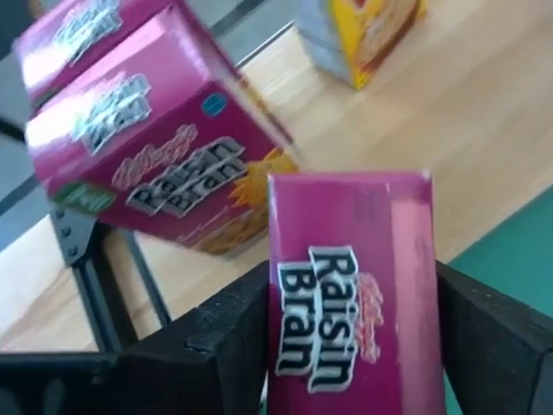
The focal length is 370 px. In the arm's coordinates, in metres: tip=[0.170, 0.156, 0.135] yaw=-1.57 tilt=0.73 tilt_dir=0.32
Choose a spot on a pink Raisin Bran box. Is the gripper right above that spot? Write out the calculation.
Pink Raisin Bran box: pixel (351, 289)
Spot straight below the gripper: (352, 276)
Gap right in the image: about 0.004 m
Gap up in the image: about -0.007 m
Image right, in the arm's axes = (cos(yaw), sin(yaw)) = (cos(-1.57), sin(-1.57)) = (0.001, -1.000)
Image up, in the arm's axes = (-sin(yaw), cos(yaw)) = (1.000, 0.001)
Move = gap right * image right + gap up * image up = 0.004 * (0.001, -1.000) + (-0.007) * (1.000, 0.001) = (-0.007, -0.004) m
Goal = tip + move = (0.170, 0.156) + (-0.007, -0.004) = (0.163, 0.152) m
Distance to move = sqrt((-0.007)^2 + (-0.004)^2) = 0.008 m
Lined up (within 0.02 m)? 0.008 < 0.02, so yes
